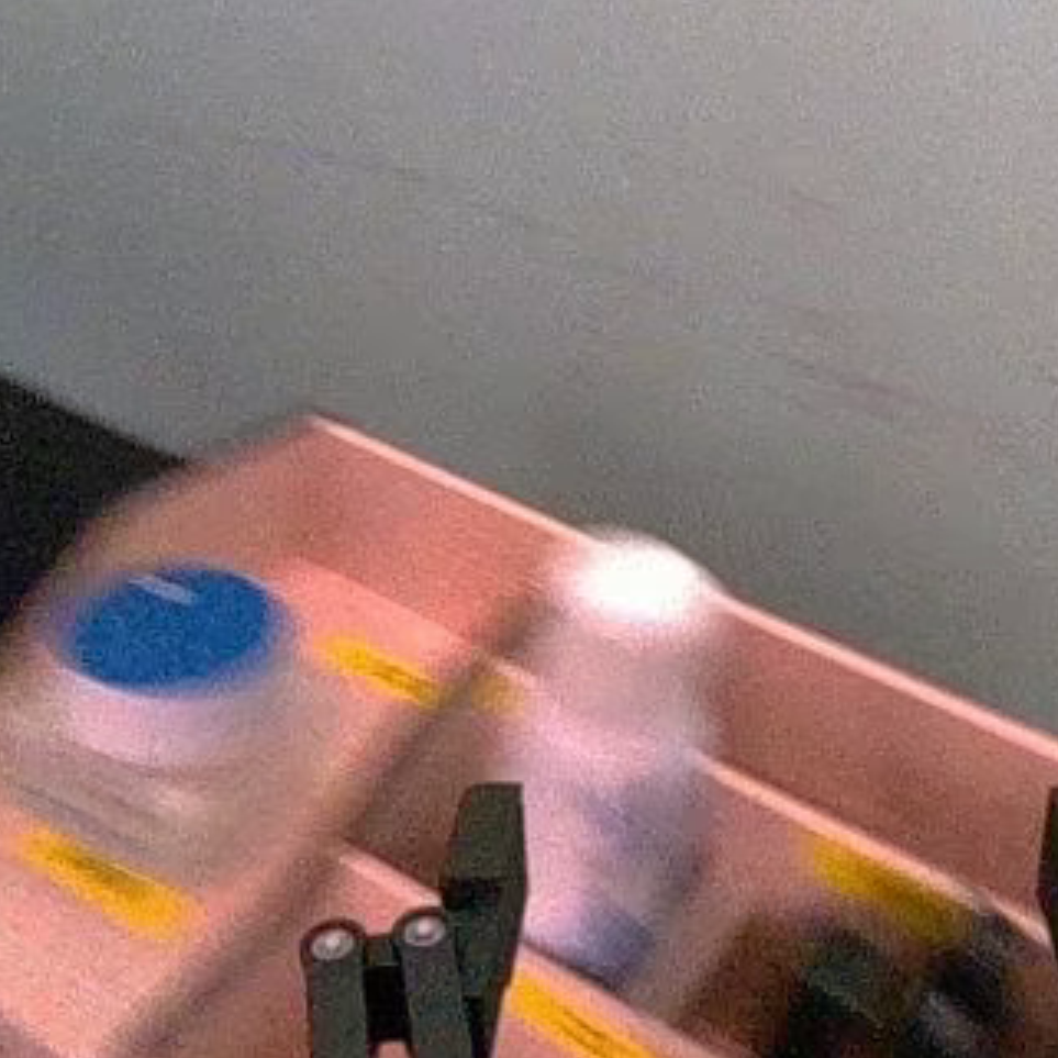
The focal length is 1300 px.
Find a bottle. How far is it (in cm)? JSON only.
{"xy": [614, 716], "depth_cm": 26.9}
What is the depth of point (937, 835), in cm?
36.1
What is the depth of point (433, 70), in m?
0.504
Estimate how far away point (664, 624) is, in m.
0.263
